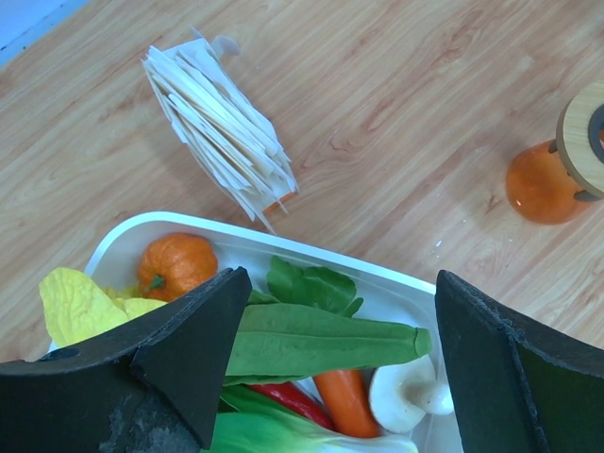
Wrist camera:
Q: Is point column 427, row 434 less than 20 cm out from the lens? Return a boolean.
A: False
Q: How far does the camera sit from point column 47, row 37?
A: I'd estimate 51.3 cm.
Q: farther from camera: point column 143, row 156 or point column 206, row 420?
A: Point column 143, row 156 sits farther back.
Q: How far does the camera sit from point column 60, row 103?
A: I'd estimate 49.6 cm.
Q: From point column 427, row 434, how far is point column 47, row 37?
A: Roughly 61.3 cm.
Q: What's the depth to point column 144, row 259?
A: Maybe 39.4 cm.
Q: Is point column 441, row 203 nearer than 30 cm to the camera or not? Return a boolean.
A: False
